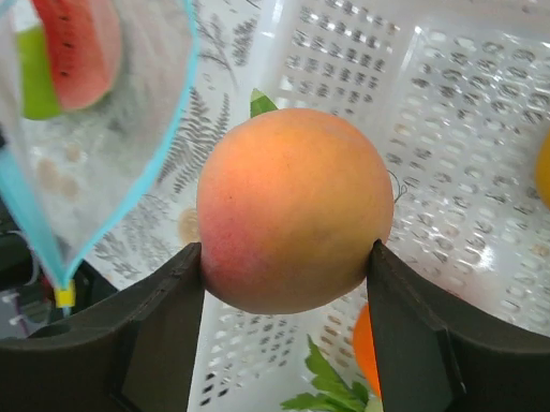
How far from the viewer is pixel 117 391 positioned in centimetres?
7.0

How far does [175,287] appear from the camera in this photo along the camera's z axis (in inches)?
4.06

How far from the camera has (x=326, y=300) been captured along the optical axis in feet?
0.468

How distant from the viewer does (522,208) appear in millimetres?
231

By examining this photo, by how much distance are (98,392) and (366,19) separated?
209 mm

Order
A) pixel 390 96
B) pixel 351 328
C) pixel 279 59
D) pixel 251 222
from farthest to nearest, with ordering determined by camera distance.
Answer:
pixel 351 328 → pixel 390 96 → pixel 279 59 → pixel 251 222

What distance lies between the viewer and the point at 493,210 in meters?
0.237

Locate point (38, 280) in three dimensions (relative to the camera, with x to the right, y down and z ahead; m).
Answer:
(-0.276, 0.087, 0.499)

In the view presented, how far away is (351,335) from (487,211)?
126mm

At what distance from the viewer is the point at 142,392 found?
0.081 metres

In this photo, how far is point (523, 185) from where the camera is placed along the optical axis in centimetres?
22.6

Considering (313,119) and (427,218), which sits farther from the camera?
(427,218)

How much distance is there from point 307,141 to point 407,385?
0.073 m

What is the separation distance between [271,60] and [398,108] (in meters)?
0.104

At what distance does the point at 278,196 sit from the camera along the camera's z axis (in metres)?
0.124

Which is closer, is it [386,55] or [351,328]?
[386,55]

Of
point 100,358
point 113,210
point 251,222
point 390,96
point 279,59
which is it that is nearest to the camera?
point 100,358

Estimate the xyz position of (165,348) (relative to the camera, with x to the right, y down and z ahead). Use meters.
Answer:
(-0.024, 0.032, 0.095)

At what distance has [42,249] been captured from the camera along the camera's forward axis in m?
0.238

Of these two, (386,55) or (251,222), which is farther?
(386,55)

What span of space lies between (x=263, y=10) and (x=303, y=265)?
11.5 centimetres

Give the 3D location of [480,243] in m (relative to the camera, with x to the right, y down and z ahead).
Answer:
(0.122, 0.022, 0.244)

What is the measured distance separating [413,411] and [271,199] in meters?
0.066
